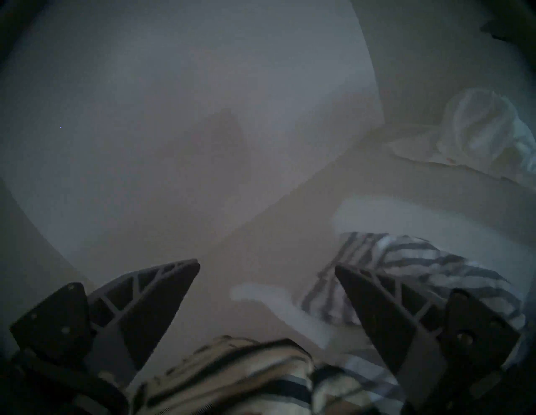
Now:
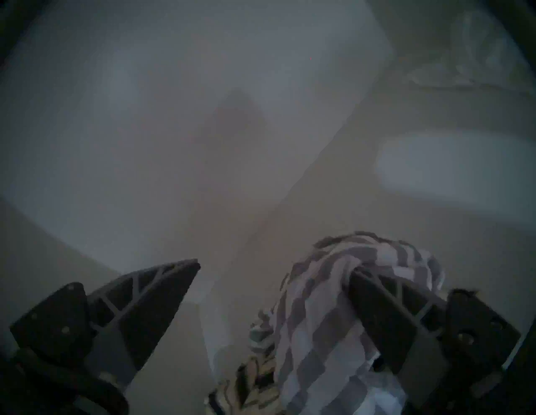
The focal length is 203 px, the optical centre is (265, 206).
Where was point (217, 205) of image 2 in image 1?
[174, 216]
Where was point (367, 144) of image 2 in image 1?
[333, 196]
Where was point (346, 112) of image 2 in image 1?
[323, 162]
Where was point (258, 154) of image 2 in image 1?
[229, 177]
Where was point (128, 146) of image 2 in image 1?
[103, 132]
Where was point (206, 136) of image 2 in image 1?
[183, 147]
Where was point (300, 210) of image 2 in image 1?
[254, 243]
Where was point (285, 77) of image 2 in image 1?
[274, 115]
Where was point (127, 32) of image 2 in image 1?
[140, 26]
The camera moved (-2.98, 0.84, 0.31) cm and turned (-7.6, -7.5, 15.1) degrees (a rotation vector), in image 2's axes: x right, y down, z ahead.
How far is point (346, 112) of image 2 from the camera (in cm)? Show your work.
In image 1: (323, 162)
Lens distortion: small
Without the rotation = (323, 162) rotated by (7.6, 7.5, -15.1) degrees = (337, 112)
Disparity in x = 337 - 346 = -9 px, too small to triangulate
Depth by eye ≈ 53.0 cm
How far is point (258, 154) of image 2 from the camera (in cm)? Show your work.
In image 1: (229, 177)
Lens distortion: small
Without the rotation = (229, 177) rotated by (7.6, 7.5, -15.1) degrees = (245, 157)
Disparity in x = 245 - 258 = -13 px
Pixels from centre = 245 - 265 = -20 px
Depth = (focal length * move right - pixels from centre * move ahead) / disparity = (203 * (-2.98) - (-20) * 0.31) / (-13) = (-604.94 - (-6.2)) / (-13) = -598.74 / (-13) = 46.1 cm
